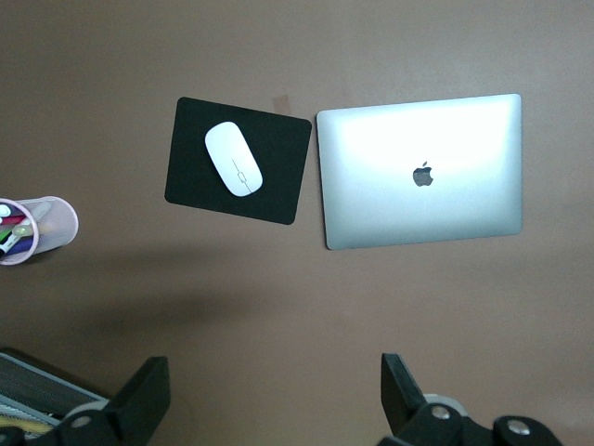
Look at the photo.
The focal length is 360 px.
> What's the left-right and up-down distance between where the gripper is pointing and the silver laptop seen at 418,172? No need to be exact. Reply in plain English.
188 millimetres to the right and 111 millimetres up should do it.
> How far must you still advance to be level with the silver laptop seen at 418,172? No need to be exact. Reply in plain English.
About 389 millimetres, forward only.
